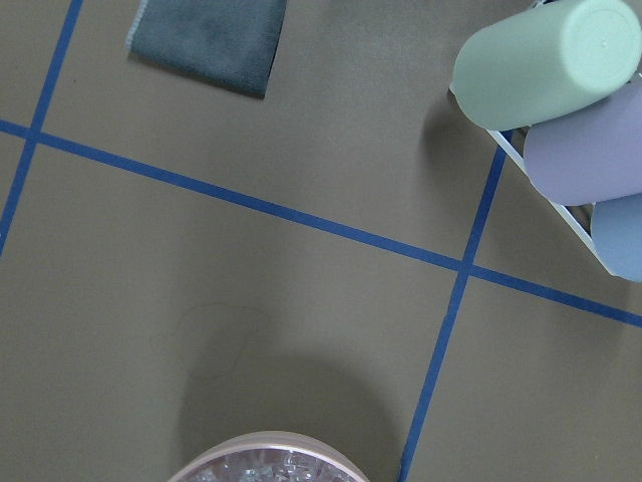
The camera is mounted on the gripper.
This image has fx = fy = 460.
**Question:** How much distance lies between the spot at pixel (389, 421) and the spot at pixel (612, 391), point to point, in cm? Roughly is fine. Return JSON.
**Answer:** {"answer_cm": 20}

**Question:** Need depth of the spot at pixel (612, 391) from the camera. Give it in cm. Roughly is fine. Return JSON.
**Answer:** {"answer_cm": 41}

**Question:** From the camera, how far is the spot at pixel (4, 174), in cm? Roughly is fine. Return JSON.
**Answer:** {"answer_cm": 41}

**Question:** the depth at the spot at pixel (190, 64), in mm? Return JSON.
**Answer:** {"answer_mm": 400}

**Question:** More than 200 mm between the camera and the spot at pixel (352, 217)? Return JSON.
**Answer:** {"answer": true}

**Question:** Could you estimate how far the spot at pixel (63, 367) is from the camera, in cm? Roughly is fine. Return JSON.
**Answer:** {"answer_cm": 41}

